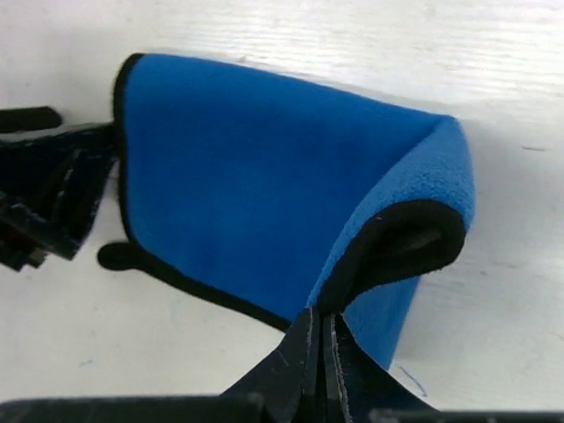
Operator: In the real world, how wide is the blue towel (centimetres)?
Robot: 14 cm
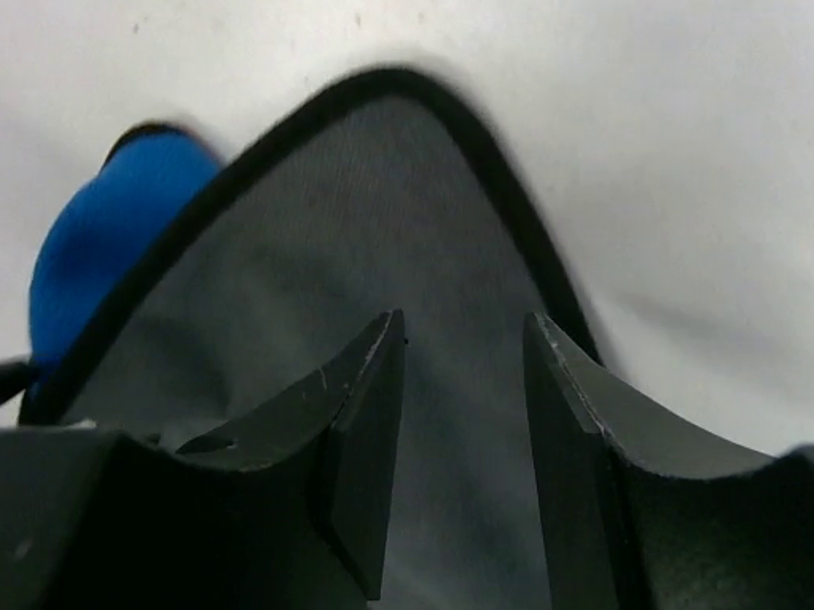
Operator: In the real world, how wide is the blue cloth (centimetres)?
Robot: 3 cm
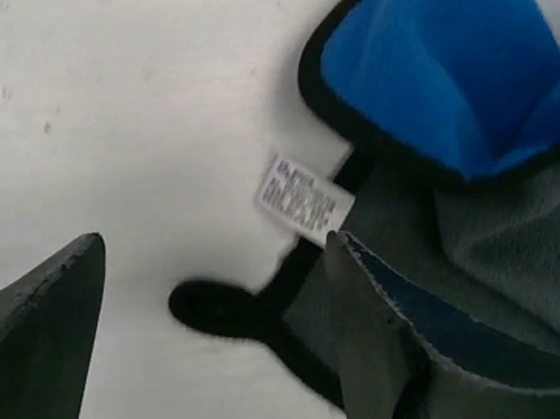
Operator: In the real world, how wide is the small white label (centimetres)?
Robot: 2 cm
